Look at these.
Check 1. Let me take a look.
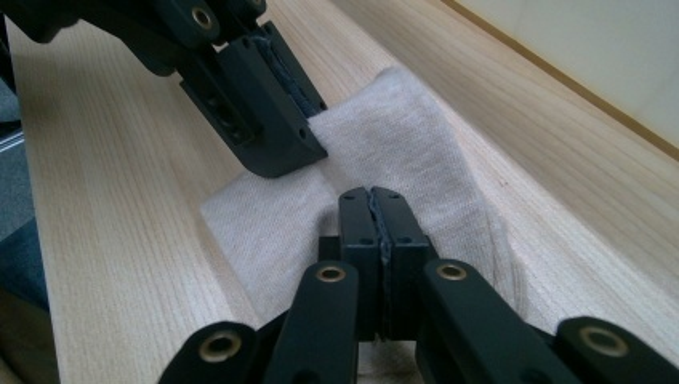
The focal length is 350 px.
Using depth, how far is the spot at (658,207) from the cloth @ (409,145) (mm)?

94 mm

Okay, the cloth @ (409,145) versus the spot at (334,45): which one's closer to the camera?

the cloth @ (409,145)

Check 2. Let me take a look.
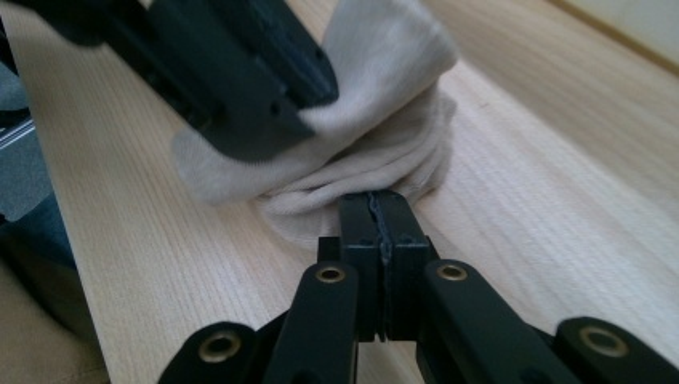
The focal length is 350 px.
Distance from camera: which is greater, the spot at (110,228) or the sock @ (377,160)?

the spot at (110,228)

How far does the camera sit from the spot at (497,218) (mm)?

111 mm

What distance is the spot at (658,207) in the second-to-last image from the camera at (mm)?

115 mm

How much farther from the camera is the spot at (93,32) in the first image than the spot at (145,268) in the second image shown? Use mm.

75 mm

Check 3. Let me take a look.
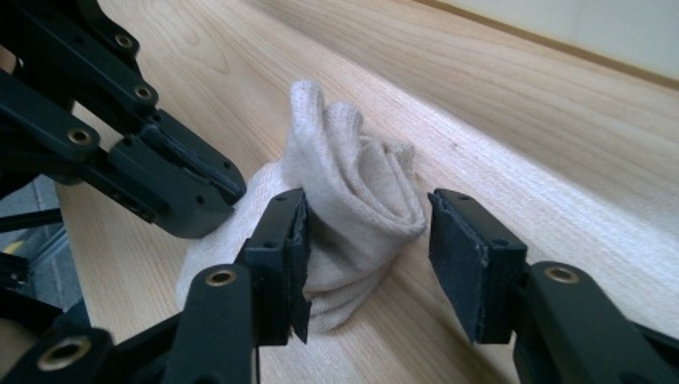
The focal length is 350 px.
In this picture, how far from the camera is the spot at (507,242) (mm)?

66 mm

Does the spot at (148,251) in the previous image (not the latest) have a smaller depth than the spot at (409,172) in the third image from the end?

no

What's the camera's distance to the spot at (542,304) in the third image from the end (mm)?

105 mm

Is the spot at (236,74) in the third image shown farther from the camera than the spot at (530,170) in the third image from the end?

yes

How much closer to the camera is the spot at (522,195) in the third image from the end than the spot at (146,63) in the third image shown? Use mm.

118 mm

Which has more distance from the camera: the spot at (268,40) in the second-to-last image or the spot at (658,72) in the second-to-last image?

the spot at (658,72) in the second-to-last image

